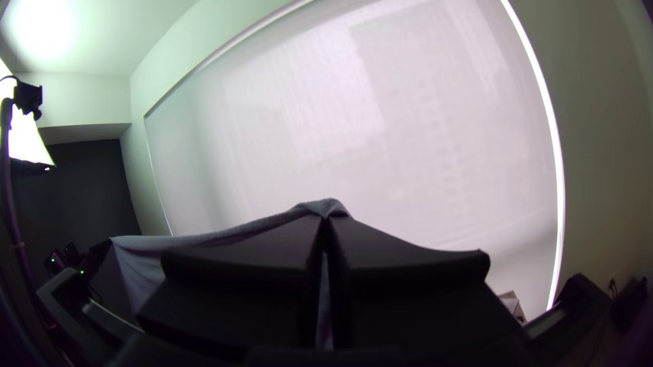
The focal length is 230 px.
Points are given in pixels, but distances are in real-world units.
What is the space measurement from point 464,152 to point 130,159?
1961 mm

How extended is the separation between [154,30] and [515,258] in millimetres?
2102

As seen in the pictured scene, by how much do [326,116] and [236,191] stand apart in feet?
1.617

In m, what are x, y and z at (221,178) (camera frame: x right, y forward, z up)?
(-0.459, 0.941, -0.099)

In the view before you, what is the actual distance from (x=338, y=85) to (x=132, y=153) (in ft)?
4.993

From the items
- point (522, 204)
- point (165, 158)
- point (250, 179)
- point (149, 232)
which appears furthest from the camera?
point (149, 232)

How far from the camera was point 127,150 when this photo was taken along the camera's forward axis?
1.265m

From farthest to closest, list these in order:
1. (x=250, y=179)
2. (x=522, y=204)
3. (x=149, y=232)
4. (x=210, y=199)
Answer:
(x=149, y=232) > (x=210, y=199) > (x=250, y=179) > (x=522, y=204)

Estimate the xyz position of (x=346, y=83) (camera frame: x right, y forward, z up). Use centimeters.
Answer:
(6.3, 73.3, 23.5)

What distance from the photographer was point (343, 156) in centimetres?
75.8

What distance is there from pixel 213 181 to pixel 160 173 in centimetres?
49.1

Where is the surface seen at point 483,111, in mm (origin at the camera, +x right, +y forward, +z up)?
(486, 600, 139)

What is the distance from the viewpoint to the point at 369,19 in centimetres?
68.6

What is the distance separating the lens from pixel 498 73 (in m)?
0.567

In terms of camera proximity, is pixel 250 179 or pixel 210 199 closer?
pixel 250 179

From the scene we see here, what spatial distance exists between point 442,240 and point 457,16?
29.78 inches

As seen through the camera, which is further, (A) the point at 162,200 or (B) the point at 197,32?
(A) the point at 162,200

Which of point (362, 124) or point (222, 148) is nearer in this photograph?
point (362, 124)

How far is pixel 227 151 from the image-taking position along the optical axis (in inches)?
36.03

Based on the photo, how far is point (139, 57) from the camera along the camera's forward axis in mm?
1092

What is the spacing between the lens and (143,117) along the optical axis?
1138 mm

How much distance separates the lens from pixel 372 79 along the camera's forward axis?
2.318 feet

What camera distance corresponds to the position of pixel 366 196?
74.4 centimetres
